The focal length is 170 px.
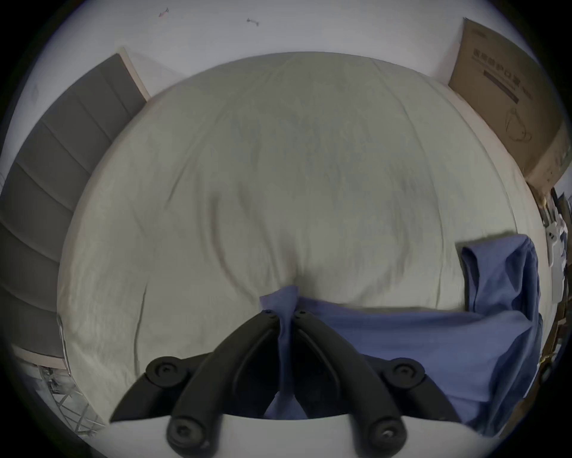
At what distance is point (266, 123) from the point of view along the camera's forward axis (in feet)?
0.587

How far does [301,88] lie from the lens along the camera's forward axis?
217 mm

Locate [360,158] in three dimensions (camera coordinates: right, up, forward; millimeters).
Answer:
(71, 69, 144)

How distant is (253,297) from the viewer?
108mm

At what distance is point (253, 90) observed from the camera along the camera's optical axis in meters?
0.232

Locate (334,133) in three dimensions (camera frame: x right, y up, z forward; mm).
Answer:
(52, 105, 161)

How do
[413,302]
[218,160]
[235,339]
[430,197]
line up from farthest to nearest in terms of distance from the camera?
[218,160] → [430,197] → [413,302] → [235,339]

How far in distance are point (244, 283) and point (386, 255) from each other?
104 millimetres

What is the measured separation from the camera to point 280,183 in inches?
5.53

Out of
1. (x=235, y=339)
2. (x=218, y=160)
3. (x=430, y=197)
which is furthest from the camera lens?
(x=218, y=160)

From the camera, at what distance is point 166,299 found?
0.111 m

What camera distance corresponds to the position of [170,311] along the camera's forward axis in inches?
4.22

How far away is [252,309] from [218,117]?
252 mm

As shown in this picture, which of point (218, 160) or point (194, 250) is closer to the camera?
point (194, 250)

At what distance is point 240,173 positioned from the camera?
0.150 m

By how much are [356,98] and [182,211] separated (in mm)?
283

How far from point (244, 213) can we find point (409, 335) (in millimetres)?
163

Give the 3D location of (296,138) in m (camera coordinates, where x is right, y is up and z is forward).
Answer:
(0.011, 0.096, 0.162)

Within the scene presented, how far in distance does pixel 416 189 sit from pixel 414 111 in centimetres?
19.6

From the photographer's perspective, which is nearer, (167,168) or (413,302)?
(413,302)

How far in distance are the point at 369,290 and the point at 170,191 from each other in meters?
0.209

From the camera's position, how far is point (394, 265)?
0.105 meters
